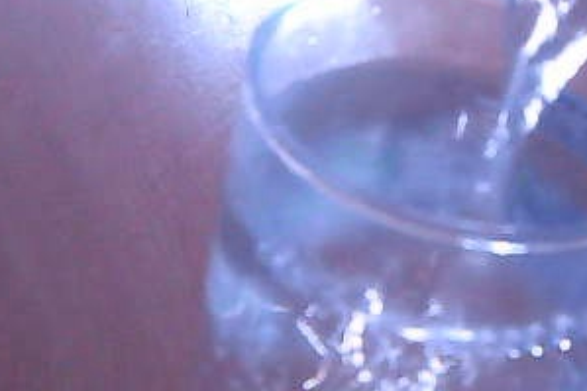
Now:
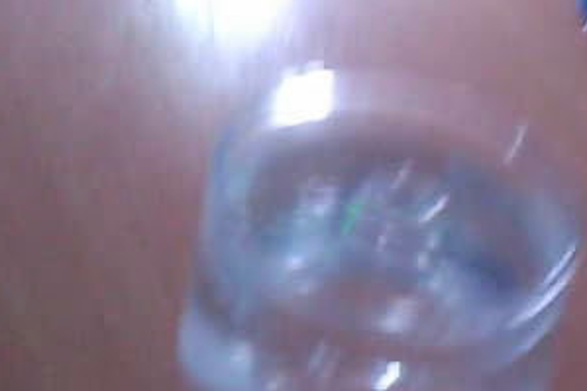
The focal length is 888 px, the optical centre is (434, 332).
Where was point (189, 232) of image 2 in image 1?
[206, 199]
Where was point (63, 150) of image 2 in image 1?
[73, 116]
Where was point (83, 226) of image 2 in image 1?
[95, 194]
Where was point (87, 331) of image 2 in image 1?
[101, 302]
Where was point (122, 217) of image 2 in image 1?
[135, 184]
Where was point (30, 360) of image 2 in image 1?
[42, 333]
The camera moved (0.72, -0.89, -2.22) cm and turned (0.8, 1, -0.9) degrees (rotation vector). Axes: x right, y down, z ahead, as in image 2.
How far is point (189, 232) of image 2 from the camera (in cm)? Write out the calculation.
Match in image 1: (206, 199)
Lens distortion: small
With the camera's turn undone = (206, 199) rotated by (-0.8, -1, 0.9) degrees = (192, 207)
Disparity in y = 207 − 232 = -25 px
Pixels from centre = 207 − 332 = -125 px
Depth = (focal length × move down − pixels from centre × move ahead) ÷ disparity = (888 × (-0.89) − (-125) × (-2.22)) ÷ (-25) = (-790.32 − 277.5) ÷ (-25) = -1067.82 ÷ (-25) = 42.7 cm
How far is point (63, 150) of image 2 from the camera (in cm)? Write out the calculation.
Match in image 1: (73, 116)
Lens distortion: small
With the camera's turn undone = (73, 116) rotated by (-0.8, -1, 0.9) degrees = (59, 122)
Disparity in y = 122 − 150 = -28 px
Pixels from centre = 122 − 332 = -210 px
Depth = (focal length × move down − pixels from centre × move ahead) ÷ disparity = (888 × (-0.89) − (-210) × (-2.22)) ÷ (-28) = (-790.32 − 466.2) ÷ (-28) = -1256.52 ÷ (-28) = 44.9 cm
